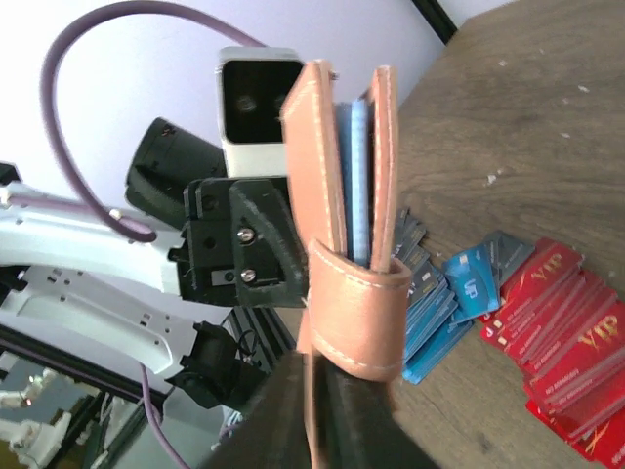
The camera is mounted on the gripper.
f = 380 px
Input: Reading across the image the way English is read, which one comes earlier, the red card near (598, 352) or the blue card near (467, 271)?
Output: the blue card
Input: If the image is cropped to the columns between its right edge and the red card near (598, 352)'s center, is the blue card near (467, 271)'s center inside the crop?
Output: no
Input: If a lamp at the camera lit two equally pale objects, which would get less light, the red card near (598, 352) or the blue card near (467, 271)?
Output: the blue card
